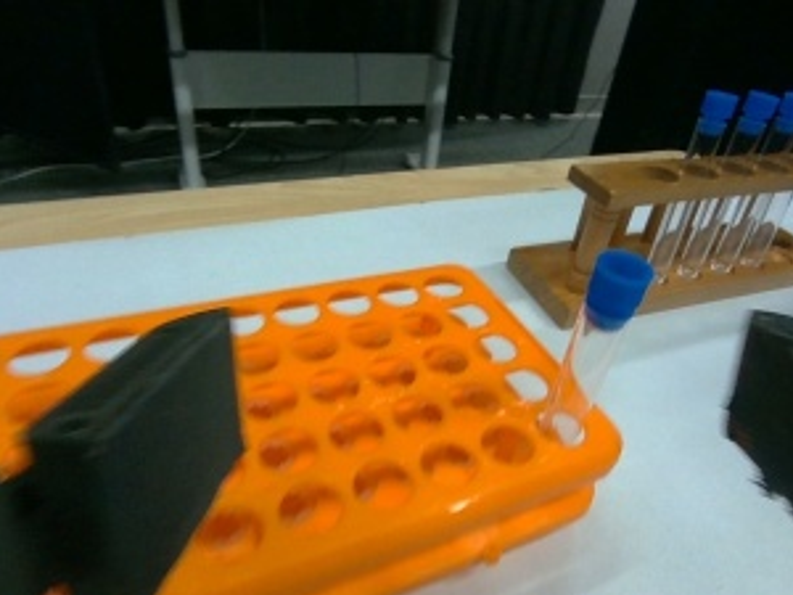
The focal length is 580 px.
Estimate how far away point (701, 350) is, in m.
0.331
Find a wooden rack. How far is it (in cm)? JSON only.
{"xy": [622, 186], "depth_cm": 28.5}
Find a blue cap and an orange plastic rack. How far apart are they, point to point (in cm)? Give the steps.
Blue cap: pixel (622, 273), depth ~ 15.7 cm
Orange plastic rack: pixel (400, 474), depth ~ 17.8 cm
Difference across the image ~ 8.7 cm
Depth difference = 17.8 - 15.7 = 2.1 cm
Distance = sqrt(difference across the image**2 + depth difference**2) = sqrt(8.7**2 + 2.1**2) = 8.9 cm
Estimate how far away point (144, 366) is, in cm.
7.3
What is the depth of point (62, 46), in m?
1.345
